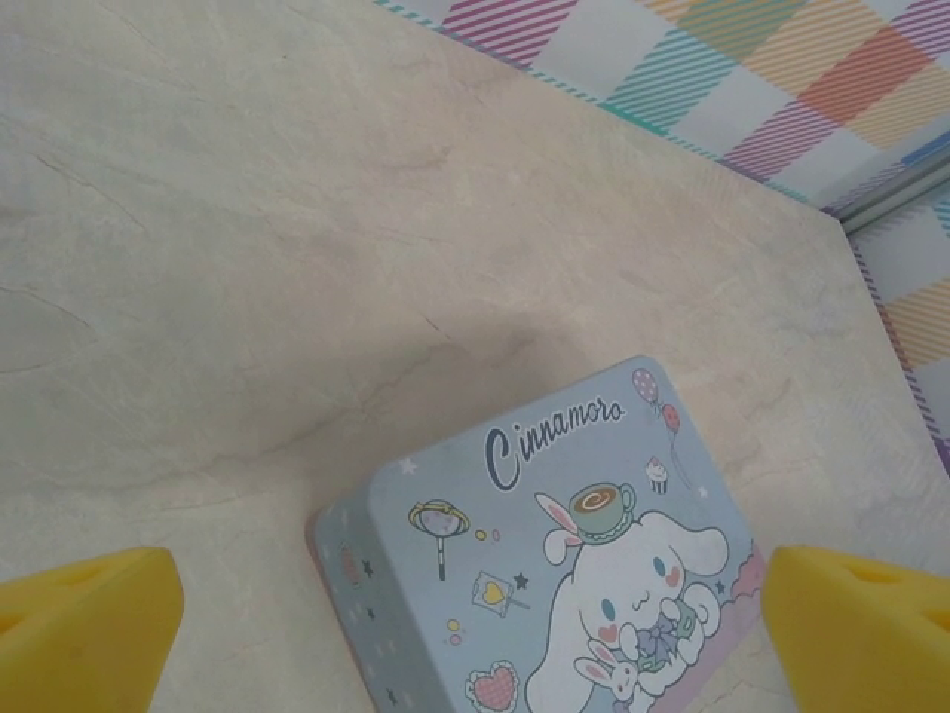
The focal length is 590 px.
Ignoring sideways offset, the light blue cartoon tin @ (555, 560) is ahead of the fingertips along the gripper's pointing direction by four inches.
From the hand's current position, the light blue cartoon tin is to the right.
